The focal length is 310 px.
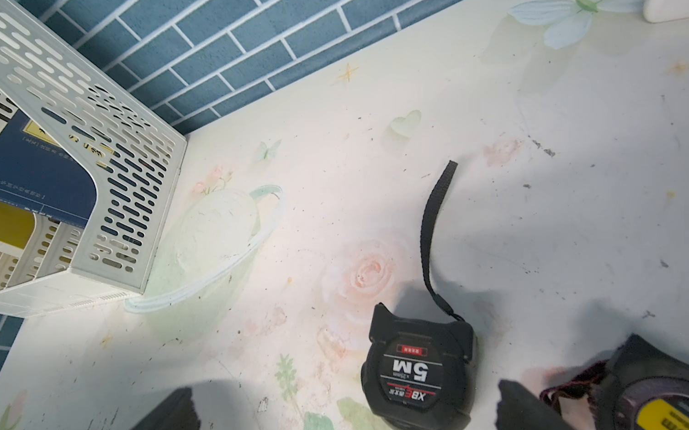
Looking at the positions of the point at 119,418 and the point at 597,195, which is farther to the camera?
the point at 119,418

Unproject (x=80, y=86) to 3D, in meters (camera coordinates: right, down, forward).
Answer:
(-0.341, -0.154, 0.394)

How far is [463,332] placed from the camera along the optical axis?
19.1 centimetres

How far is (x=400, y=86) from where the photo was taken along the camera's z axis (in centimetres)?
36.5

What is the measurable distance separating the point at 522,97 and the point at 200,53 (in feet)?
1.441

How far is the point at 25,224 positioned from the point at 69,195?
12.0 centimetres

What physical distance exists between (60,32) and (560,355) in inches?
26.63

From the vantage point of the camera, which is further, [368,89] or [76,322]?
[76,322]

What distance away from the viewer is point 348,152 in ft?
1.169

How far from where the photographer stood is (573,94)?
0.268m

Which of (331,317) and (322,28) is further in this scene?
(322,28)

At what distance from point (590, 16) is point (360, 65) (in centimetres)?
24.0

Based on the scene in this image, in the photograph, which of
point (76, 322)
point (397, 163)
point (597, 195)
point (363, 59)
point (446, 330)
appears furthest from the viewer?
point (76, 322)

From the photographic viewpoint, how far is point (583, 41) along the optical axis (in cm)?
28.6

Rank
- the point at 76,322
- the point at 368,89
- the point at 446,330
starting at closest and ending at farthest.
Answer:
the point at 446,330 → the point at 368,89 → the point at 76,322

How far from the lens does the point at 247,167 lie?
0.430 metres

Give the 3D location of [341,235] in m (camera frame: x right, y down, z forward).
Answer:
(-0.003, 0.020, 0.309)

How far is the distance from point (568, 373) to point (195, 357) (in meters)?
0.330

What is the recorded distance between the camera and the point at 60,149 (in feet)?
1.316

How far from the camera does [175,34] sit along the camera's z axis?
1.453ft

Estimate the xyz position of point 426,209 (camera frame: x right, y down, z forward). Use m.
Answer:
(0.074, -0.004, 0.280)

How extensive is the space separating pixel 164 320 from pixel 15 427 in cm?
28.6

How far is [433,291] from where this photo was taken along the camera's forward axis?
239mm
